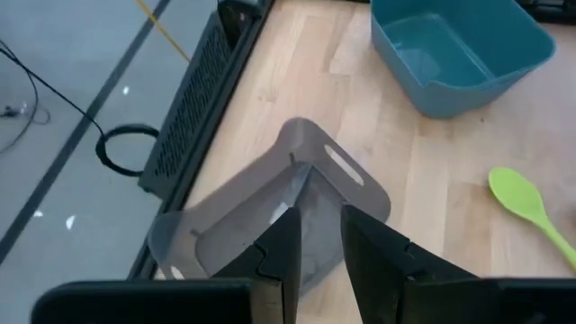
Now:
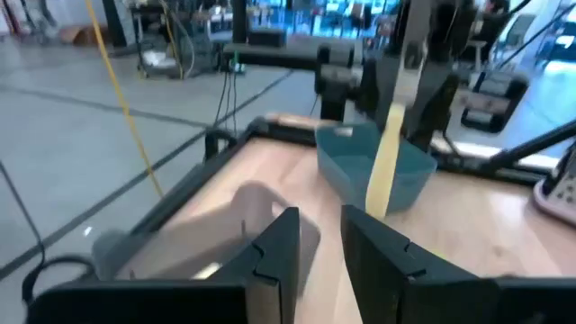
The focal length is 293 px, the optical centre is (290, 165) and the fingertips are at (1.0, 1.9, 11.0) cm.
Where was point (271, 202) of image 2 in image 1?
[323, 144]
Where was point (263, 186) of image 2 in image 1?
[310, 121]
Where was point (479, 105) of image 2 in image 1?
out of view
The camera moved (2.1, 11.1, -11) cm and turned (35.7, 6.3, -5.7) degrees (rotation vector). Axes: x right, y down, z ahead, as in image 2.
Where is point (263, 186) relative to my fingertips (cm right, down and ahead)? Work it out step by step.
Same point in image 1: (310, 121)
Lens distortion: small
With the camera's turn undone = (310, 121) rotated by (-35.7, -6.3, 5.7) degrees = (272, 316)
Shift in y = 316 - 186 = 130 px
Pixels from centre = 316 - 165 = 151 px
Depth = (focal length * move down - pixels from centre * move ahead) / shift = (293 * 11.1 - 151 * (-11)) / 130 = (3252.3 - (-1661)) / 130 = 4913.3 / 130 = 37.8 cm
Right of the camera = (x - centre x) * depth / focal length = (263 - 290) * 37.8 / 293 = -3.5 cm
Down from the camera = (y - centre y) * depth / focal length = (186 - 165) * 37.8 / 293 = 2.7 cm
Offset = (right, down, depth) - fingertips = (-3.5, 2.7, 37.8) - (1.0, 1.9, 11.0) = (-4.5, 0.8, 26.8) cm
If I closed now, would that point be between the fingertips? no
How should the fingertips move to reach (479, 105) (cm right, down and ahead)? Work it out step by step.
Same point in image 1: out of view, so can't triangulate
Depth by eye ~ 26.6 cm
Right of the camera ~ 17.4 cm
Down from the camera ~ -5.5 cm
Offset = (right, down, depth) - fingertips = (17.4, -5.5, 26.6) - (1.0, 1.9, 11.0) = (16.4, -7.4, 15.6) cm
If I closed now, would that point be between the fingertips? no
